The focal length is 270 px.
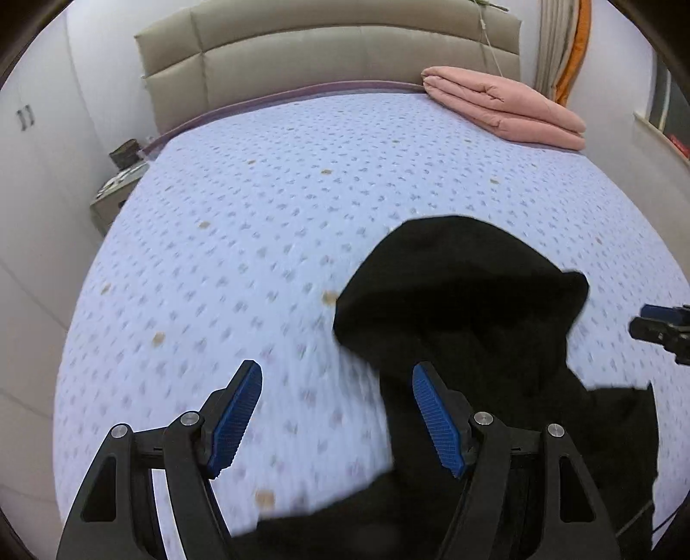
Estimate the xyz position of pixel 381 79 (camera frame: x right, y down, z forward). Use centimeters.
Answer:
(15.8, -83.6, 77.6)

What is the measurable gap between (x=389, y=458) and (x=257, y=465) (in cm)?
10.5

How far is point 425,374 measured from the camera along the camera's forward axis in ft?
0.327

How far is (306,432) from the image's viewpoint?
191 mm

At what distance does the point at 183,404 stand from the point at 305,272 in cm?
18.8

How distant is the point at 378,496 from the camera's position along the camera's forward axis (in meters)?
0.151

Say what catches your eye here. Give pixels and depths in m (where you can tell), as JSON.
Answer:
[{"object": "folded pink blanket", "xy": [504, 107], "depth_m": 0.496}, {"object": "black hooded jacket", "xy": [466, 310], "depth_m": 0.203}, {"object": "padded headboard", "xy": [327, 56]}, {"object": "pale blue flowered bedspread", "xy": [268, 206], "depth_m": 0.364}, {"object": "small bedside table", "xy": [116, 181]}]

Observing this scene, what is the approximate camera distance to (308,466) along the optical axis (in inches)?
6.80

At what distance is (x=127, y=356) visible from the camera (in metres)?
0.230

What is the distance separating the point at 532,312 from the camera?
0.660 feet

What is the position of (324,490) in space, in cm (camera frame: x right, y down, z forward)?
(-1.2, 14.8, 16.0)

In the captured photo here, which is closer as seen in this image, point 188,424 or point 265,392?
point 188,424

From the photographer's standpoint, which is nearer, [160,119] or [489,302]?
[489,302]

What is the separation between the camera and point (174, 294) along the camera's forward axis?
279 mm

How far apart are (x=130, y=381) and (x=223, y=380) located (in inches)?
4.93

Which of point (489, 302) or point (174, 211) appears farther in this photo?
point (174, 211)

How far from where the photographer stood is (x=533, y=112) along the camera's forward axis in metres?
0.501

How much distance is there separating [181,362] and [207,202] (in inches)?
11.32
